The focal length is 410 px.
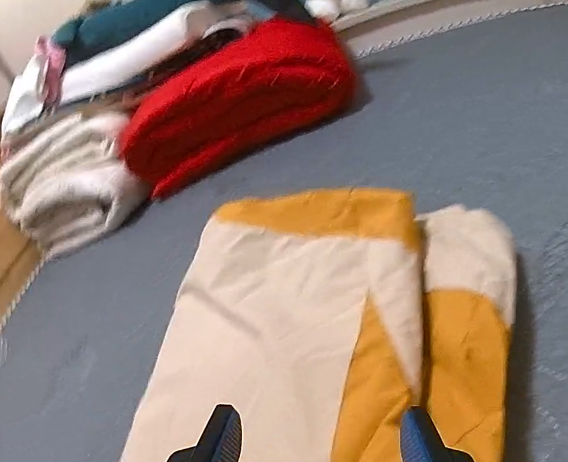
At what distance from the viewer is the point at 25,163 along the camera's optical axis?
1086 mm

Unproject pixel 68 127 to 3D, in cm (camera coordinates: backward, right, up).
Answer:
(-101.4, -60.8, 31.7)

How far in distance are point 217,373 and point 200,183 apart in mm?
744

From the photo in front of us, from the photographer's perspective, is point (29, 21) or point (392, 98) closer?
point (392, 98)

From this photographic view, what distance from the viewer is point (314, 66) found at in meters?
0.79

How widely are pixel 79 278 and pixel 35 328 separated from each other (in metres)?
0.18

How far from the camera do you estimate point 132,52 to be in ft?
3.01

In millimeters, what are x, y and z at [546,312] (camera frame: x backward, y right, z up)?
(-274, 213, -58)

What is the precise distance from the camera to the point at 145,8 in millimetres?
952

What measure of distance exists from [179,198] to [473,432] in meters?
0.90

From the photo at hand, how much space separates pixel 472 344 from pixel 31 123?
1.25 meters

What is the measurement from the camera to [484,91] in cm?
64.4

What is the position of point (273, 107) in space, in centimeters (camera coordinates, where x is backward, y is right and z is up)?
(-85.0, -2.5, 26.8)

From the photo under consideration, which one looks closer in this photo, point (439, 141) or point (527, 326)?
point (527, 326)

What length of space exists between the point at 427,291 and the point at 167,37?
880mm

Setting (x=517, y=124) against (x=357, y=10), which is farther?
(x=357, y=10)

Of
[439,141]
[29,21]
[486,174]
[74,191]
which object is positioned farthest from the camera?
[29,21]

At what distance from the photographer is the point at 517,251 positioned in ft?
1.12

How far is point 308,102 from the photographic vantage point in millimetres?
833

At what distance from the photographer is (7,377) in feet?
2.54

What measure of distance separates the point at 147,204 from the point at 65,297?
341 mm

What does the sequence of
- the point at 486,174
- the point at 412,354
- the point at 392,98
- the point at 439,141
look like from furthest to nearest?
the point at 392,98, the point at 439,141, the point at 486,174, the point at 412,354

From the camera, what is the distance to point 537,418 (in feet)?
0.70
